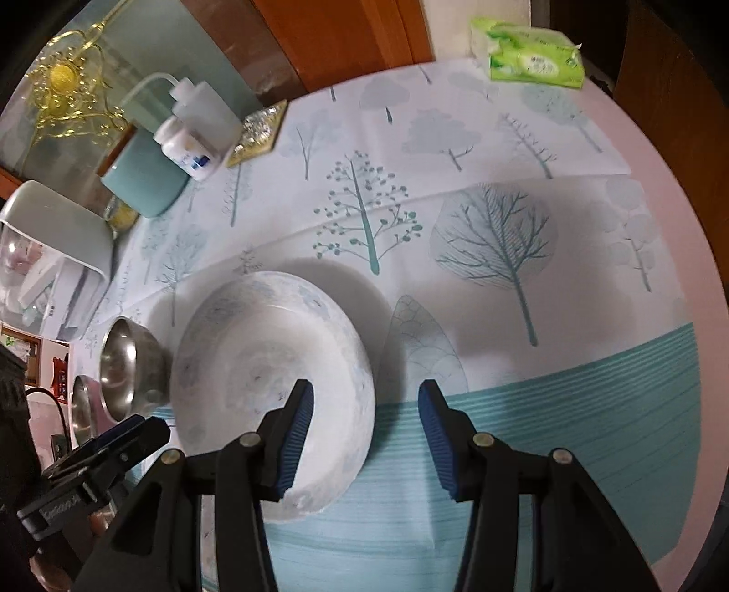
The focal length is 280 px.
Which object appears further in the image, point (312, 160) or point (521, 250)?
point (312, 160)

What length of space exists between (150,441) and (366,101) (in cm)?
36.7

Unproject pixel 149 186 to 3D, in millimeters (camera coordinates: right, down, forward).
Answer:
(-299, -176, 268)

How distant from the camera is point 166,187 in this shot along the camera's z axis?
28.9 cm

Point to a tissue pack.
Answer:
(529, 59)

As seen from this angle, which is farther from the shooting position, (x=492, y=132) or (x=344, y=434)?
(x=492, y=132)

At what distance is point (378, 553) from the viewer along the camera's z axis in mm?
144

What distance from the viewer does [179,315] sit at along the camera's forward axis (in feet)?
0.815

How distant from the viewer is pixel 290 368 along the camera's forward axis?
0.188 meters

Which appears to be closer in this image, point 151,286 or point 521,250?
point 521,250

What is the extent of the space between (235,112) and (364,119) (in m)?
0.210

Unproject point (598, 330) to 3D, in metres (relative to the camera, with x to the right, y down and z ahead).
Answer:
(0.157, 0.011, 0.139)

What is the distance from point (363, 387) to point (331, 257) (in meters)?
0.103

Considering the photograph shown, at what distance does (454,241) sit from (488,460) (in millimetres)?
152

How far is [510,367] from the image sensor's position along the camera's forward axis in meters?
0.154

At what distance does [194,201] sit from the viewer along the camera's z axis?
0.964ft

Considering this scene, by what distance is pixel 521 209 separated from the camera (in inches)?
6.86

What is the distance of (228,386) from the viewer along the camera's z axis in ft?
0.661
